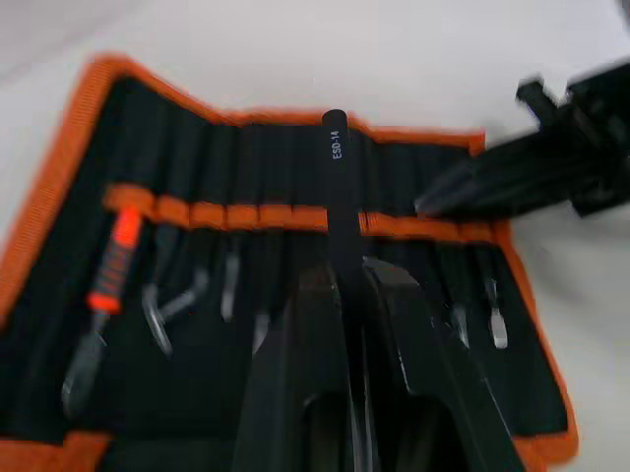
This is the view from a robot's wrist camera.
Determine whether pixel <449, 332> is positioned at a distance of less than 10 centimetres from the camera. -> Yes
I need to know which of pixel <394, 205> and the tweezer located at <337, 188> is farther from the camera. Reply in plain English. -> Of pixel <394, 205> and the tweezer located at <337, 188>, the camera is farther from pixel <394, 205>.
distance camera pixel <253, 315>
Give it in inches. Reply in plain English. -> Pixel <253, 315> has a depth from the camera of 6.1 inches.
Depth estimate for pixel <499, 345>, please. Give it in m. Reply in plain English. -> From the viewpoint of this photo, pixel <499, 345> is 0.163 metres away.
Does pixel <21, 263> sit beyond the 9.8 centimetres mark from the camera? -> Yes
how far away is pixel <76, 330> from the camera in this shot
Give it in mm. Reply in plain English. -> The depth of pixel <76, 330> is 138 millimetres.
